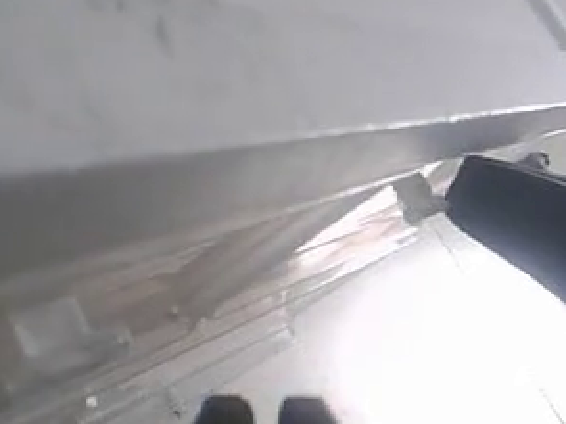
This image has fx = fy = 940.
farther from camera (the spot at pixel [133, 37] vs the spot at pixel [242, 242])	The spot at pixel [242, 242].
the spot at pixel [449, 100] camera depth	16 cm.
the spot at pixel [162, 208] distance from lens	9 cm.
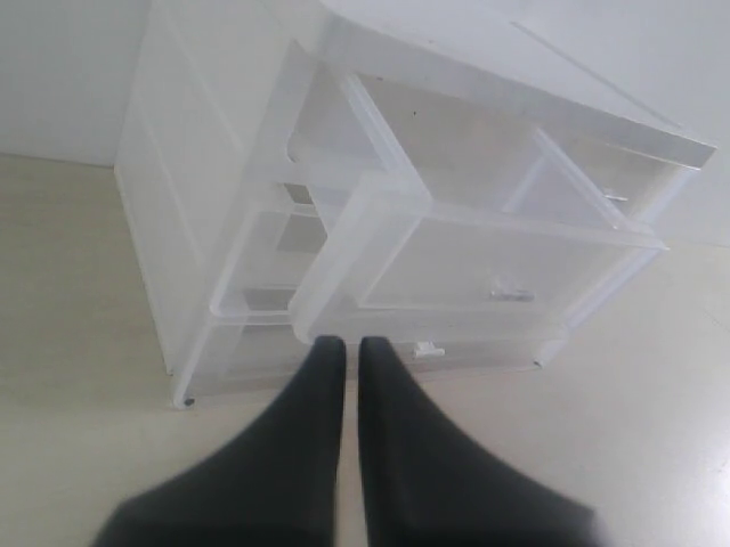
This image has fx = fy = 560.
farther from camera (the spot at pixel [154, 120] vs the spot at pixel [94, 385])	The spot at pixel [154, 120].
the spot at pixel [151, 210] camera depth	40 cm.
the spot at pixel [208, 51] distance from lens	32 cm.
